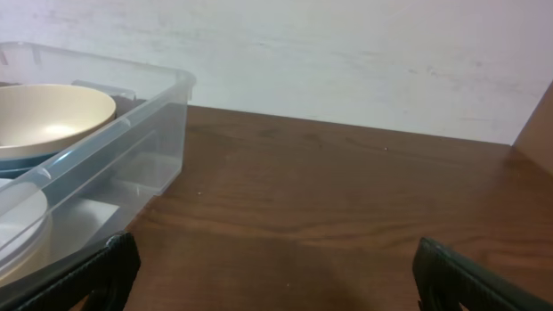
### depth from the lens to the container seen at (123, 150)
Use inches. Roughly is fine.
About 10 in from the camera.

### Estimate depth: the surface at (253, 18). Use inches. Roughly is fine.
It's about 21 in away.

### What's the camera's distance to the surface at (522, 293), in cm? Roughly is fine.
About 6 cm.

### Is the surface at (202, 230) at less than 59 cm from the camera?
Yes.

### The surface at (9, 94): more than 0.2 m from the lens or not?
Yes.

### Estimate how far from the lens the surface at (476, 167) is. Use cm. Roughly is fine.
Estimated at 54 cm.

